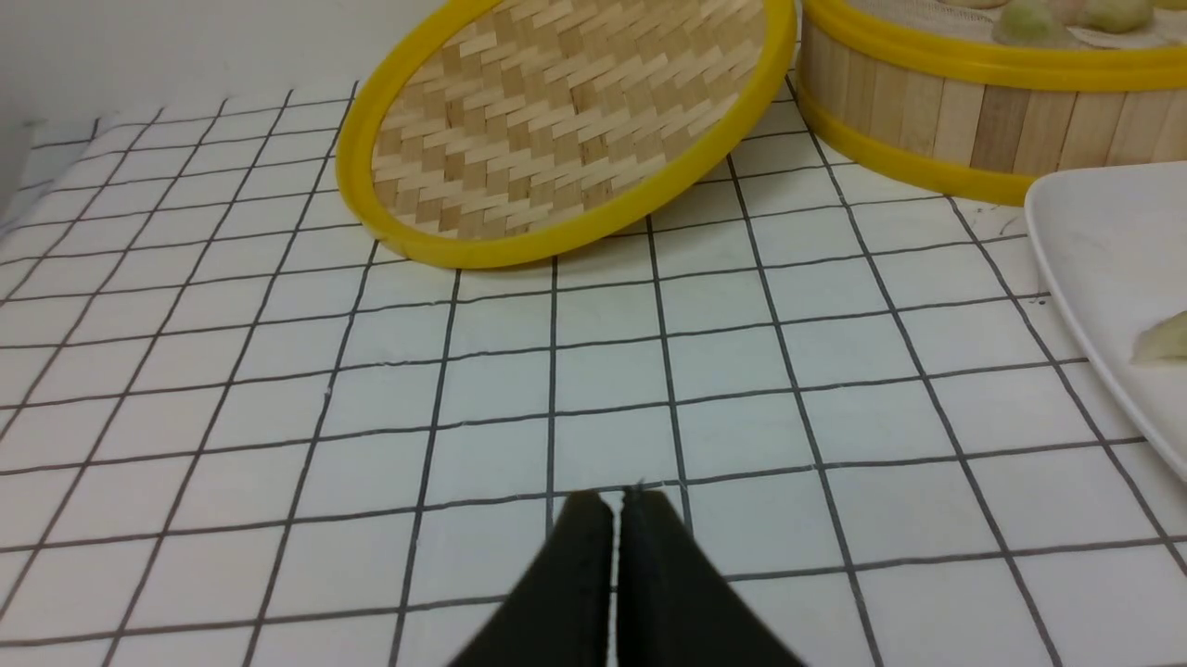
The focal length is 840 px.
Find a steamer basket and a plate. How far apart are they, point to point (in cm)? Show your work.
Steamer basket: pixel (966, 117), depth ≈ 38.0 cm
Plate: pixel (1106, 214), depth ≈ 35.4 cm
Difference in the image plane ≈ 6.8 cm
Depth difference = 38.0 - 35.4 = 2.6 cm
Straight-line distance = √(difference in the image plane² + depth difference²) = √(6.8² + 2.6²) = 7.3 cm
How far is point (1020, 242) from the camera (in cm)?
37.0
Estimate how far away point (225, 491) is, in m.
0.32
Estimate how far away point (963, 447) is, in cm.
29.1
